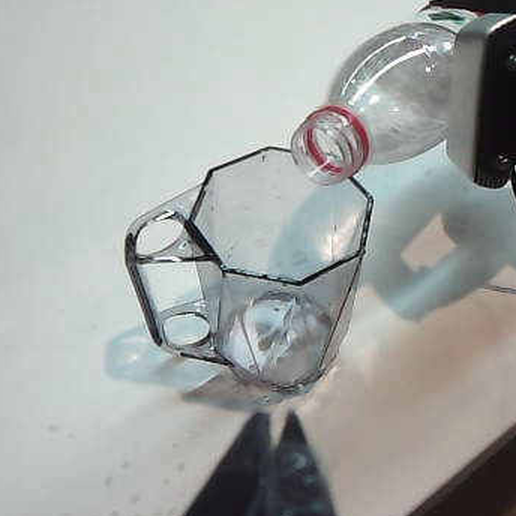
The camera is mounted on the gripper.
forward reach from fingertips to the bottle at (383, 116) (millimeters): 218
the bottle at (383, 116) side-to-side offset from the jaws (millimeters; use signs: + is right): +26
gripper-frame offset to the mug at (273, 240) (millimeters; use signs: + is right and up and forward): [-27, -118, +215]
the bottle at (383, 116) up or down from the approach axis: down
